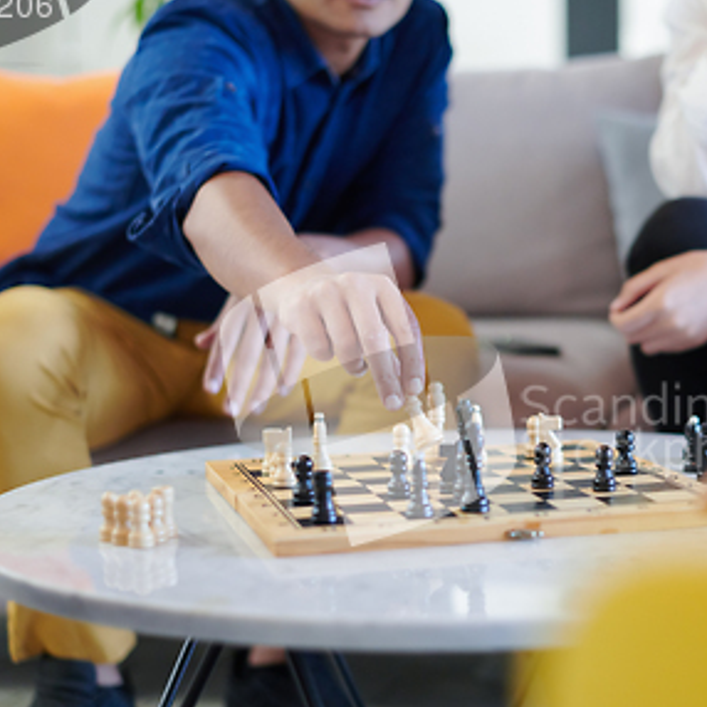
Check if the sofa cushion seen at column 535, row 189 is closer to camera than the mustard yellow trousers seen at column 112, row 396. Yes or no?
no
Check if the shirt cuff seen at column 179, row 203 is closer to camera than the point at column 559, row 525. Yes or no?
no
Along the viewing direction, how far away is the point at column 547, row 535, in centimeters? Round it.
136 centimeters
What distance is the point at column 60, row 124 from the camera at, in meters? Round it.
2.41 meters
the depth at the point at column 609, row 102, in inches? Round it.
103 inches
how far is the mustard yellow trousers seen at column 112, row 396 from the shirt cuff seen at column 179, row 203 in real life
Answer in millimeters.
391 millimeters
